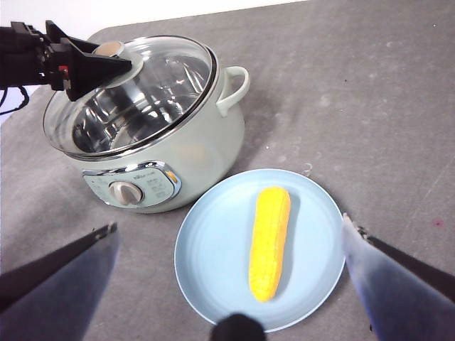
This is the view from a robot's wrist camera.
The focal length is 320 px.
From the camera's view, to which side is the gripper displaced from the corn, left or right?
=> left
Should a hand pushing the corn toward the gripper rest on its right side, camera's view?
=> yes
